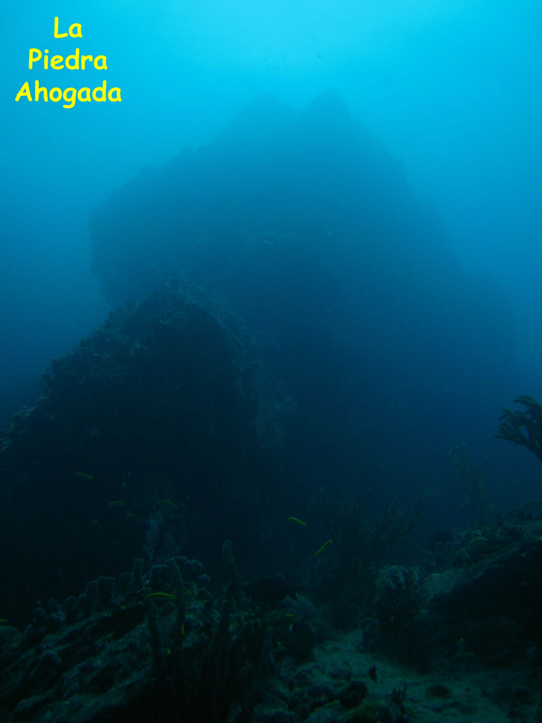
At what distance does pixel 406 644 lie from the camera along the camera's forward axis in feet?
10.3

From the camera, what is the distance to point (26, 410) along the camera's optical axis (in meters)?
6.59

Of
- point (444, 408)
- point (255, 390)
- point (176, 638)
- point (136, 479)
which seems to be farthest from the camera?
point (444, 408)

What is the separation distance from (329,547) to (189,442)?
3.84 m

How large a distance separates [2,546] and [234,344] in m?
6.06

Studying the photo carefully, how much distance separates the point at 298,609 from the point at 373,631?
1.05 metres

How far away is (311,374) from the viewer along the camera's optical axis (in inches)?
464

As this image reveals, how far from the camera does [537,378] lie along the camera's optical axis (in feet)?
75.5

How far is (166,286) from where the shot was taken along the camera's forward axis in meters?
9.39

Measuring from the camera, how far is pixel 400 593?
11.3ft

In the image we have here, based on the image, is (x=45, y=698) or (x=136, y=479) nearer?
(x=45, y=698)

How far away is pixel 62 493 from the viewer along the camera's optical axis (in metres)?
5.54

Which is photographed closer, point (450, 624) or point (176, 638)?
point (176, 638)

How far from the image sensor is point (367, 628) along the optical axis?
138 inches

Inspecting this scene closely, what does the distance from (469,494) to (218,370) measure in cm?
785

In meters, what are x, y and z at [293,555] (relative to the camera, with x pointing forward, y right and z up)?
(8.20, 0.62, -5.29)

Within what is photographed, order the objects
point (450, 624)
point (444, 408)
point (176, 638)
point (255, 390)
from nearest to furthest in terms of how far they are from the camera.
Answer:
point (176, 638) < point (450, 624) < point (255, 390) < point (444, 408)

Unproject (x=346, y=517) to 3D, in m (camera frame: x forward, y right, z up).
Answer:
(5.71, 1.44, -2.96)

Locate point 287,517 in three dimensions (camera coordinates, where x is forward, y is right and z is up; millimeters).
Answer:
(8656, 470, -4496)

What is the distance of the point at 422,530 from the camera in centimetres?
1092

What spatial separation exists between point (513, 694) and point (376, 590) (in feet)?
6.38

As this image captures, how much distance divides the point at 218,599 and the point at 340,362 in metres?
9.58
